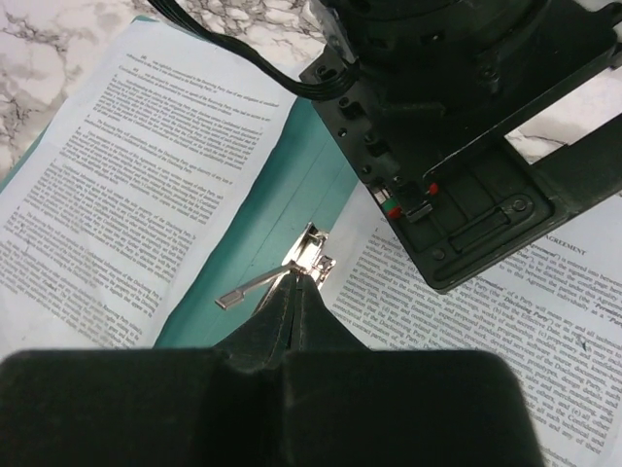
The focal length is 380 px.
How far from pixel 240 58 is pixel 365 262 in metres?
0.206

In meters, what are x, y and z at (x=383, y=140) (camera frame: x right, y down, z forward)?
(0.025, -0.034, 0.135)

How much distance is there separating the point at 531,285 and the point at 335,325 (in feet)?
0.600

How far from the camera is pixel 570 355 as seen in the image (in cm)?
21.4

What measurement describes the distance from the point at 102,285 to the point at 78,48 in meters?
0.242

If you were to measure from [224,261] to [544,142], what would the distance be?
236mm

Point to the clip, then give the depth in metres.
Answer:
(313, 255), 0.254 metres

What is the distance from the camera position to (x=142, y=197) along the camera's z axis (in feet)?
0.955

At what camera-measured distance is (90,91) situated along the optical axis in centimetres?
33.7

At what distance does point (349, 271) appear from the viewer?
0.811ft

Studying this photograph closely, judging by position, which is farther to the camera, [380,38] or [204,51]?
[204,51]

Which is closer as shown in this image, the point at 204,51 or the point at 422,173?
the point at 422,173

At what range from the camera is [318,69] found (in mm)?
156

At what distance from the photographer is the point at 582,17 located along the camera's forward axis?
11.4 cm

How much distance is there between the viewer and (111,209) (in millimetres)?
292

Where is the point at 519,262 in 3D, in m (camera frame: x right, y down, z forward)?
(0.127, 0.016, 0.233)

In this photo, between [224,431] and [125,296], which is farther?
[125,296]

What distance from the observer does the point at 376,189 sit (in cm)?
14.1
